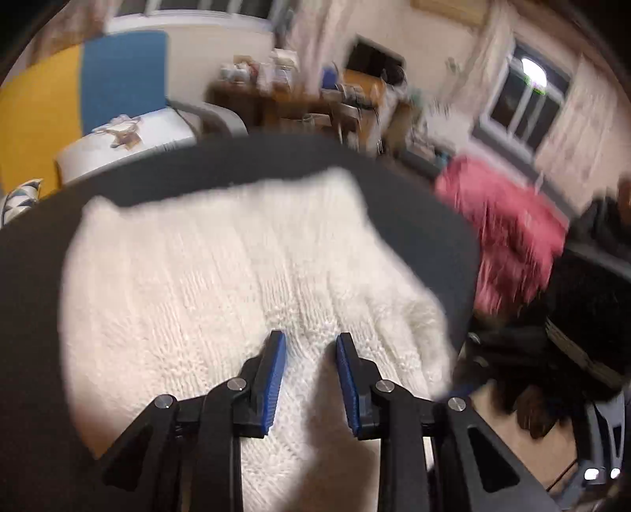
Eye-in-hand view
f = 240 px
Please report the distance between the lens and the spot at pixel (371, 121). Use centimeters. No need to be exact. 169 cm.
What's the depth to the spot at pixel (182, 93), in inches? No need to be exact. 34 in.
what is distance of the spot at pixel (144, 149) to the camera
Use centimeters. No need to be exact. 52 cm.
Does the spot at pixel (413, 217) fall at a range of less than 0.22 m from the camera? Nope.
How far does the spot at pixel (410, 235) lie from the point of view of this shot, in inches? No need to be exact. 12 in.
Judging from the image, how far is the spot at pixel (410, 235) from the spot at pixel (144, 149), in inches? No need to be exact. 29 in.
